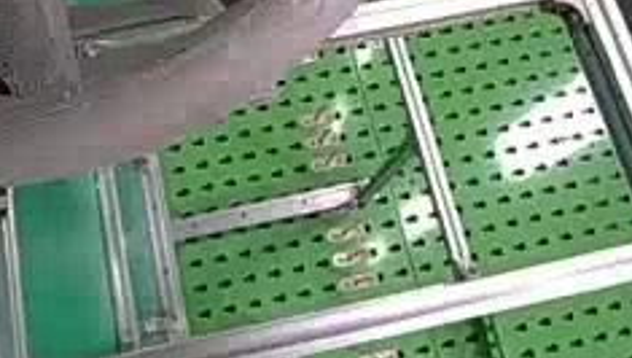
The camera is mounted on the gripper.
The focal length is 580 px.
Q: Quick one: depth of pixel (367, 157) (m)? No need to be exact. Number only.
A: 1.3
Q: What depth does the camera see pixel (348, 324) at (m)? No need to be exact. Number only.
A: 0.3
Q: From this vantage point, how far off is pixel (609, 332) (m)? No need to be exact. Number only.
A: 1.2
